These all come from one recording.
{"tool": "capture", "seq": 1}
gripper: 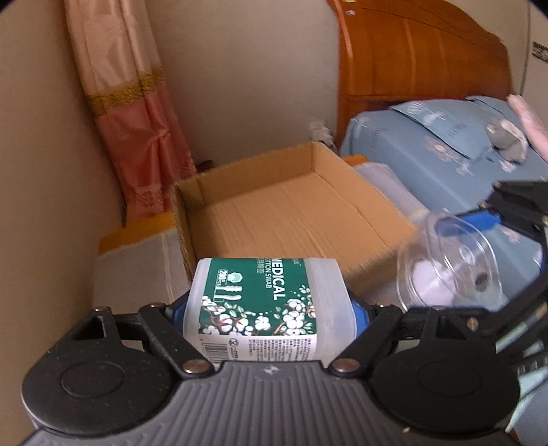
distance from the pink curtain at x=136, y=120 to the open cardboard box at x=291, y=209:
488 millimeters
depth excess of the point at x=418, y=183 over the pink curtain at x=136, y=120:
133 millimeters
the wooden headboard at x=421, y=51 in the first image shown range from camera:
804 millimeters
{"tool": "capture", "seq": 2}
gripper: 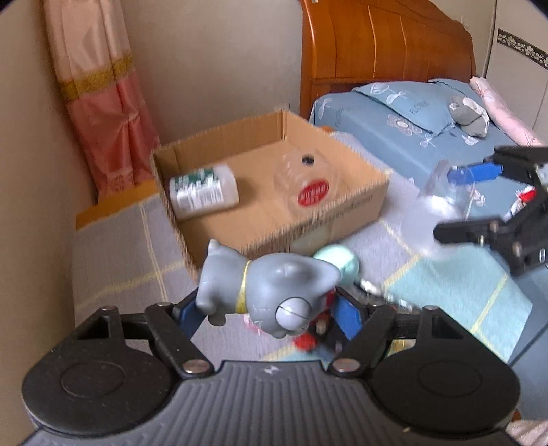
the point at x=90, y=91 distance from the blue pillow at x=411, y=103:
1079 millimeters
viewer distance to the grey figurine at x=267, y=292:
108 millimeters
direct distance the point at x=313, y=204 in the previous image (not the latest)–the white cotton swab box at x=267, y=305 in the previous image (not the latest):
294 millimeters
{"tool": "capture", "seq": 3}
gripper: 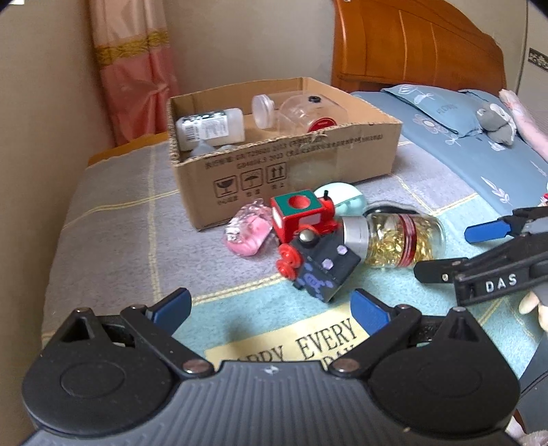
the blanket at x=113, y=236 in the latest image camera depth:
229 millimeters
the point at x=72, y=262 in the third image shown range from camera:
202 millimeters
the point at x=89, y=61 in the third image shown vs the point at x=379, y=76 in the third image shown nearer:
the point at x=89, y=61 in the third image shown
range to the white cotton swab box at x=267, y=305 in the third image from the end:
109 millimeters
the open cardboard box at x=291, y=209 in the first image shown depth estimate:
381 millimeters
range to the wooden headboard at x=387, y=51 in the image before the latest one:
931 millimeters
